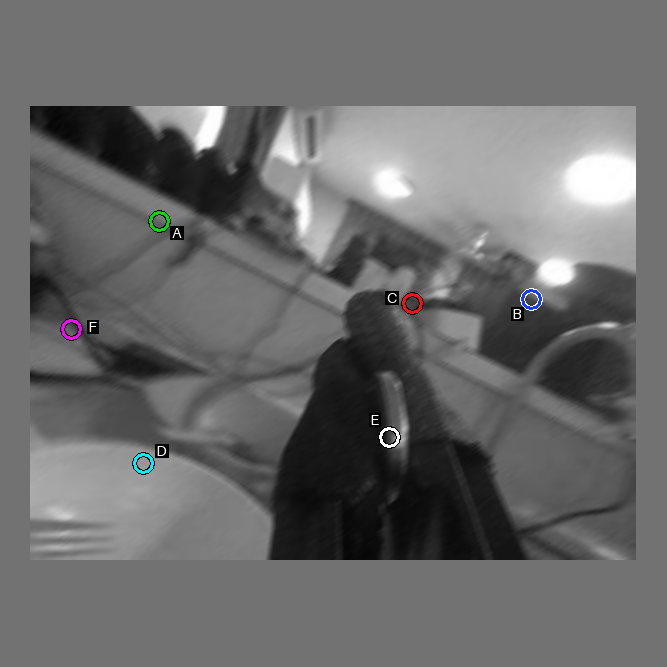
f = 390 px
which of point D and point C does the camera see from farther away Point C
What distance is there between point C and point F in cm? 49.2 centimetres
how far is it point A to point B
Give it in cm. 62.3 centimetres
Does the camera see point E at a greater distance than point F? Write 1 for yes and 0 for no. 0
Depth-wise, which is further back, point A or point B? Point B
